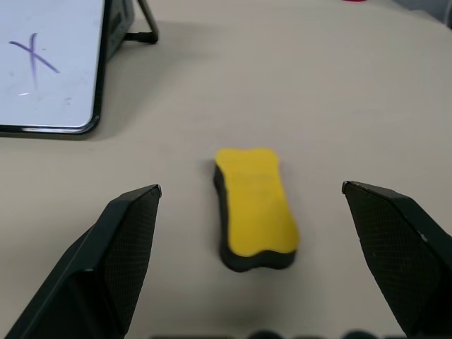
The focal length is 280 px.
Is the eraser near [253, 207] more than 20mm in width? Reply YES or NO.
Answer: YES
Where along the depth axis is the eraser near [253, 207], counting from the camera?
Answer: Roughly 154mm.
